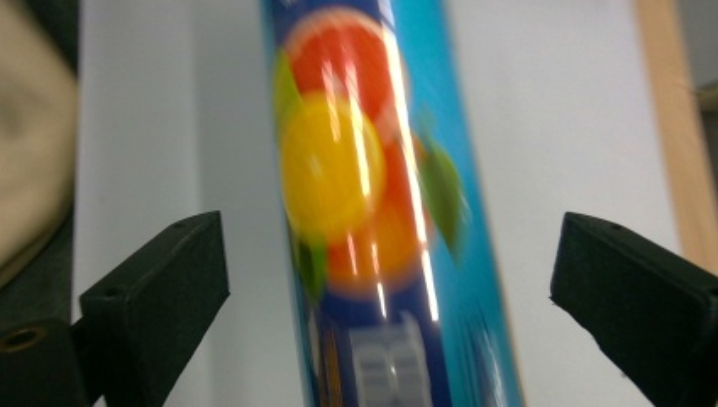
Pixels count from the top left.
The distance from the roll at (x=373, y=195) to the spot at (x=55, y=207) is 28.0 cm.
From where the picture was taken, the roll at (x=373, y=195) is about 10.5 cm away.
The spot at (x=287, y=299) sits 24.6 cm from the camera.
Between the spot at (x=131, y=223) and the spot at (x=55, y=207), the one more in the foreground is the spot at (x=131, y=223).
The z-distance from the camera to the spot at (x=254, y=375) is 23.2 cm.
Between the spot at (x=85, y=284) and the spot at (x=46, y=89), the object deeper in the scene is the spot at (x=46, y=89).
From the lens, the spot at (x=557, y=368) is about 29.1 cm away.
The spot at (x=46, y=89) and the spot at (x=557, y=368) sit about 45.1 cm from each other.
